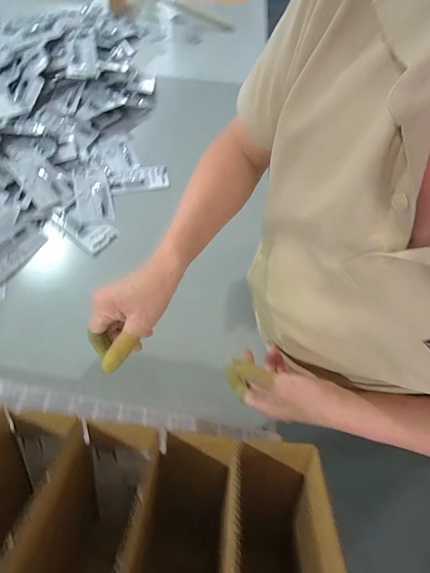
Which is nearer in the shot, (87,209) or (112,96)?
(87,209)

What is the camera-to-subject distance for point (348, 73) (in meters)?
0.208

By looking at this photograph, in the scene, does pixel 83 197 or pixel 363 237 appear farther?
pixel 83 197

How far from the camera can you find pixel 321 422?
0.359 metres

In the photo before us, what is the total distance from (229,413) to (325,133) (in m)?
0.412

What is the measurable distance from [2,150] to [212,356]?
2.150 feet

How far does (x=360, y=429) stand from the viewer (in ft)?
1.139

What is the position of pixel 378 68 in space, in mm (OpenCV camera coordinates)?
(103, -137, 191)

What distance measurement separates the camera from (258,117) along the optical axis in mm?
323

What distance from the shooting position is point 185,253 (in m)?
0.372

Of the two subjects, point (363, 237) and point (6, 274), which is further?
point (6, 274)

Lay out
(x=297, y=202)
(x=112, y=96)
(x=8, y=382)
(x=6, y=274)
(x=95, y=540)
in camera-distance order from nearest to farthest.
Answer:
(x=297, y=202) < (x=95, y=540) < (x=8, y=382) < (x=6, y=274) < (x=112, y=96)

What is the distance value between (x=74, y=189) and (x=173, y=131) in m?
0.385

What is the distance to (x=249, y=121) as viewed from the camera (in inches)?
13.37

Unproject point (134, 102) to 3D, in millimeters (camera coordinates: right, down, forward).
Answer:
(-226, -518, 844)

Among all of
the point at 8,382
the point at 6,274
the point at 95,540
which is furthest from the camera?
the point at 6,274

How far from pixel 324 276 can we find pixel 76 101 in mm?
816

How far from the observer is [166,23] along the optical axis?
3.558 ft

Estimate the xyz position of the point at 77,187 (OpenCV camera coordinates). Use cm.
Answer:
(-31.7, -23.0, 70.0)

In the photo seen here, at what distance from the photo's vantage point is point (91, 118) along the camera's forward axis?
0.788 metres

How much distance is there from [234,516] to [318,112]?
1.143 feet

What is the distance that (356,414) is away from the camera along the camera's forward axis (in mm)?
345

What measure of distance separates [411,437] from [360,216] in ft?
0.835
